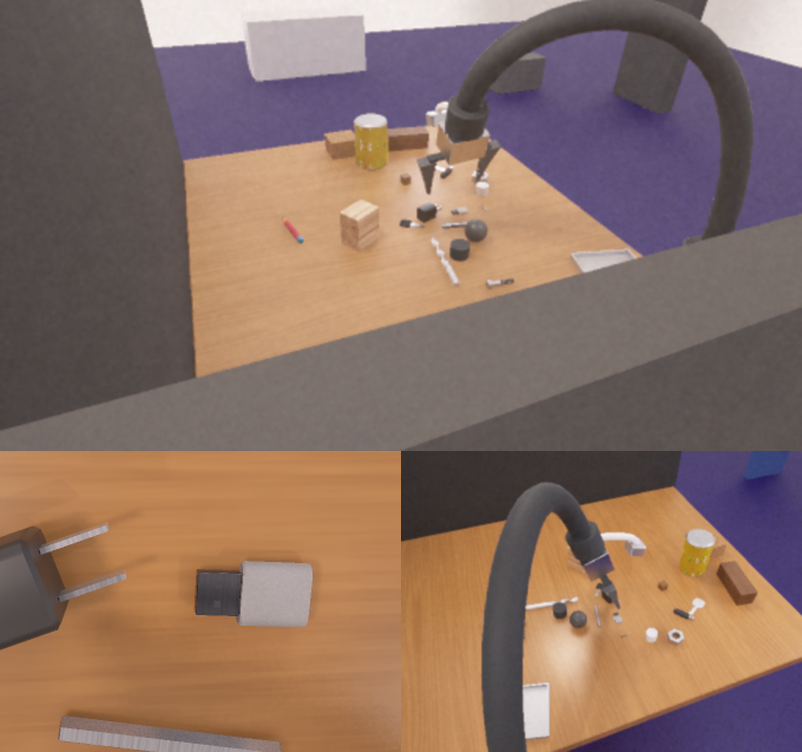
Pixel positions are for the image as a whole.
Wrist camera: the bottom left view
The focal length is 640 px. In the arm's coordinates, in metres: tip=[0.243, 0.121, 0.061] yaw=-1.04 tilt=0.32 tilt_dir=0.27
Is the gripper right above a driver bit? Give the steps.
Driver bit: at (169, 740)
Where the gripper would land: (164, 626)
Gap right in the image ≈ 0.000 m
Gap up in the image ≈ -0.031 m
Image right, in the arm's axes = (cos(yaw), sin(yaw)) = (cos(-1.04), sin(-1.04)) = (0.506, -0.862)
Image up, in the arm's axes = (-sin(yaw), cos(yaw)) = (0.862, 0.506)
Move = gap right · image right + gap up · image up = 0.000 · (0.506, -0.862) + (-0.031) · (0.862, 0.506) = (-0.027, -0.016) m
New position = tip + move = (0.243, 0.121) + (-0.027, -0.016) = (0.216, 0.105) m
Length of the move = √((-0.027)² + (-0.016)²) = 0.031 m
Lined up (within 0.02 m)? 0.031 ≥ 0.02, so no
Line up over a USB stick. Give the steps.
USB stick: at (256, 592)
Where the gripper would land: (164, 626)
Gap right in the image ≈ 0.024 m
Gap up in the image ≈ 0.011 m
Image right, in the arm's axes = (cos(yaw), sin(yaw)) = (cos(-1.04), sin(-1.04)) = (0.506, -0.862)
Image up, in the arm's axes = (-sin(yaw), cos(yaw)) = (0.862, 0.506)
Move = gap right · image right + gap up · image up = 0.024 · (0.506, -0.862) + 0.011 · (0.862, 0.506) = (0.022, -0.015) m
New position = tip + move = (0.243, 0.121) + (0.022, -0.015) = (0.265, 0.106) m
Length of the move = √(0.022² + (-0.015)²) = 0.027 m
Lined up before the move (within 0.02 m)? 0.027 ≥ 0.02, so no
